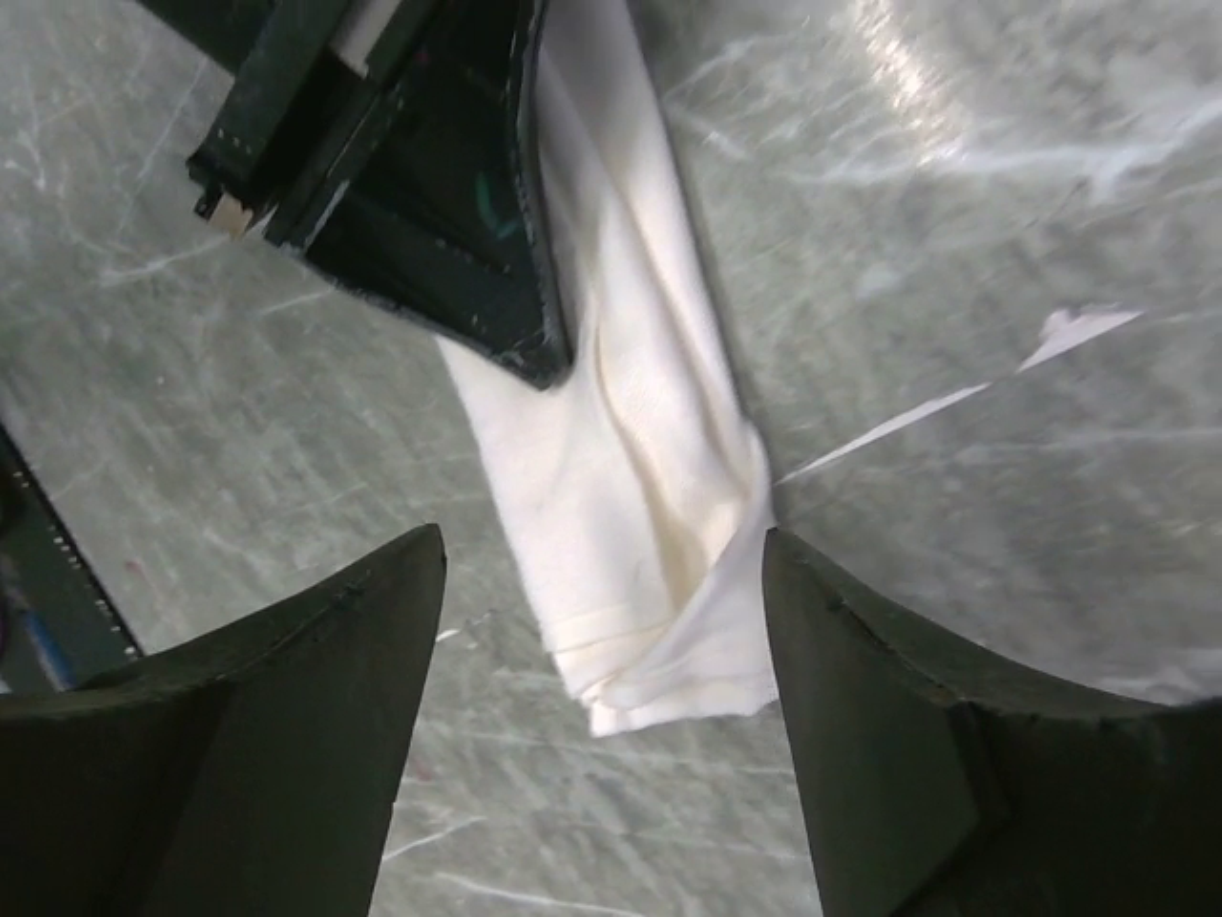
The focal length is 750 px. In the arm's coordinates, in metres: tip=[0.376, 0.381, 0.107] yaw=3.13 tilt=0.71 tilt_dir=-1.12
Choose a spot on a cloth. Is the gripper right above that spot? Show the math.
Cloth: at (631, 469)
Going straight down, the gripper lands at: (704, 457)
Gap right in the image ≈ -0.022 m
Gap up in the image ≈ -0.004 m
Image right, in the arm's axes = (cos(yaw), sin(yaw)) = (cos(3.13), sin(3.13)) = (-1.000, 0.012)
Image up, in the arm's axes = (-sin(yaw), cos(yaw)) = (-0.012, -1.000)
Move = gap right × image right + gap up × image up = -0.022 × (-1.000, 0.012) + (-0.004) × (-0.012, -1.000) = (0.022, 0.004) m
New position = tip + move = (0.376, 0.381) + (0.022, 0.004) = (0.398, 0.385) m
Length of the move = √(0.022² + 0.004²) = 0.022 m
Lined up (within 0.02 m)? 0.022 ≥ 0.02, so no
